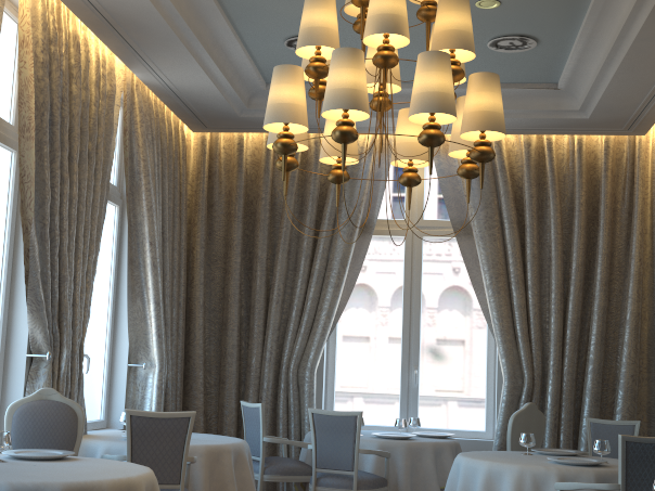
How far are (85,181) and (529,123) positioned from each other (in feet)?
15.5

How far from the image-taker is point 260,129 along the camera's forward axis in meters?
10.7

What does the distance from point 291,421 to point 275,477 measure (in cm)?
159

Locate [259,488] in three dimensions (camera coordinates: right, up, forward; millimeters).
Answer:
(-614, -2195, 8683)

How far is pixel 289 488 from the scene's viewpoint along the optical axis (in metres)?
9.35

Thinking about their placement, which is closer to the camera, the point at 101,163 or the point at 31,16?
the point at 31,16

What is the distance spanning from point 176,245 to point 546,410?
4.22 meters

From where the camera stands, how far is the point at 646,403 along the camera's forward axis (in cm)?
1019

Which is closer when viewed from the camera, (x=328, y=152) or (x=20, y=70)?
(x=328, y=152)

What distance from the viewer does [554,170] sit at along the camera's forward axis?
10416 mm

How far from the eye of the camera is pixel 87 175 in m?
7.68

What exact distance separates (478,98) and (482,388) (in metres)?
12.1

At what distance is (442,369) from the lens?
55.9 feet

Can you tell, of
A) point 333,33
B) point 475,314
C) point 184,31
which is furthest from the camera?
point 475,314

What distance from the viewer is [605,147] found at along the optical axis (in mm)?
10408

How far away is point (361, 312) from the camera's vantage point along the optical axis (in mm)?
17338

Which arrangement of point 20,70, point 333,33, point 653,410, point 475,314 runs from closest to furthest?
point 333,33, point 20,70, point 653,410, point 475,314

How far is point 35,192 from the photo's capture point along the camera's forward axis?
276 inches

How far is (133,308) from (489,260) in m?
3.75

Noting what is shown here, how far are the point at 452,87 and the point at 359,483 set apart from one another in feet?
13.1

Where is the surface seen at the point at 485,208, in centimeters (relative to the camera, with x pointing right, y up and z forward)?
(169, 40, 1039)

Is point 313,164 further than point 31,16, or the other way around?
point 313,164

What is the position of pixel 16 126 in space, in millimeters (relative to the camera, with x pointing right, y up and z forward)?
(-2393, 919, 7322)
